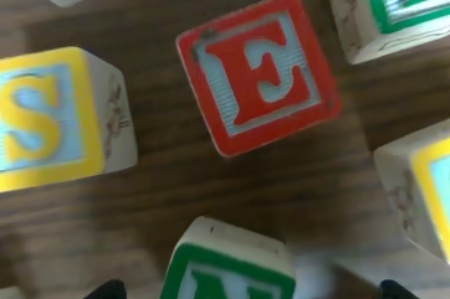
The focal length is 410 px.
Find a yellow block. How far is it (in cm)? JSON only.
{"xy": [26, 94], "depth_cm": 9.2}
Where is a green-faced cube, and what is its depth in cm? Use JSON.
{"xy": [231, 277], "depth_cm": 9.2}
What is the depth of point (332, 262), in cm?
12.3
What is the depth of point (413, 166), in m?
0.092
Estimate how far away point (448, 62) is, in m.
0.120
